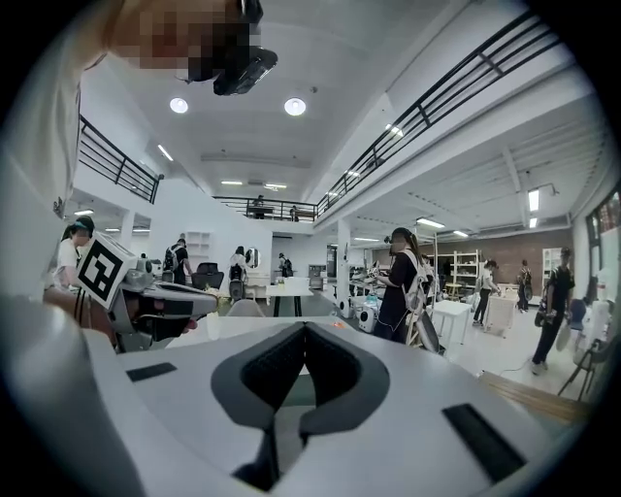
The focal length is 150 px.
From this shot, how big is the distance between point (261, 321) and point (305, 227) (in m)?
5.212

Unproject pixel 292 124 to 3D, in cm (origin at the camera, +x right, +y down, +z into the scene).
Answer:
(-46.9, -447.7, 414.5)

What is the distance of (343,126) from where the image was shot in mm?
3523

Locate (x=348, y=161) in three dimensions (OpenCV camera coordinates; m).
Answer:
(1.722, -3.672, 5.212)

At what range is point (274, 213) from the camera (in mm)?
6092

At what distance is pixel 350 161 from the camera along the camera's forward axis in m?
5.213

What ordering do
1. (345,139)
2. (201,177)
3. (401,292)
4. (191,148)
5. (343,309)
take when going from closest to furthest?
(401,292) → (343,309) → (345,139) → (191,148) → (201,177)

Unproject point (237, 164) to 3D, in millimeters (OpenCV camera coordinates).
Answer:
(-3432, -4415, 6279)

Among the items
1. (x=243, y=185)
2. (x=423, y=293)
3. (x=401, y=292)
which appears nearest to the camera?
(x=423, y=293)

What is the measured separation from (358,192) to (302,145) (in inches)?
160.35

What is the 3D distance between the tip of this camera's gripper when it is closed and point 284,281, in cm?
216.3

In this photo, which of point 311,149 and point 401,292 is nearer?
point 401,292

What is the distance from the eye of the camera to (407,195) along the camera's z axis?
2511mm

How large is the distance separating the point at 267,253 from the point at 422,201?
13.745 feet

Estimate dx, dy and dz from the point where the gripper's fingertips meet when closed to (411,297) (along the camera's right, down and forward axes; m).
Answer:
(0.924, 0.334, 0.972)

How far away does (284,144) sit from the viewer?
16.855 ft

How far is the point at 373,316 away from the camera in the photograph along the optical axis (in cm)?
225.1

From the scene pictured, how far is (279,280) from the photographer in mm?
2435

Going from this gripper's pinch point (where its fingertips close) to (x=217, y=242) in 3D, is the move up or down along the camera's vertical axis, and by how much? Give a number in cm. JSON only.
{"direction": "up", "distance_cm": 35.4}

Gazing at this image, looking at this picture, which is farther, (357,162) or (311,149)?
(311,149)

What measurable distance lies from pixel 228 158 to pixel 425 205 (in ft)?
25.846

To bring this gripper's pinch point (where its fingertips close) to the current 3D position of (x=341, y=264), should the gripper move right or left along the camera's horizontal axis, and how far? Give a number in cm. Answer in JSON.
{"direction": "right", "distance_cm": 91.7}

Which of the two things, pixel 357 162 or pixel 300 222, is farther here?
pixel 300 222

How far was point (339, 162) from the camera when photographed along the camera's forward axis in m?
5.317

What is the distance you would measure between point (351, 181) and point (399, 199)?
5.358 ft

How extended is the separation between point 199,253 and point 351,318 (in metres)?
4.273

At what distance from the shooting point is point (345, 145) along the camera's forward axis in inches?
166.59
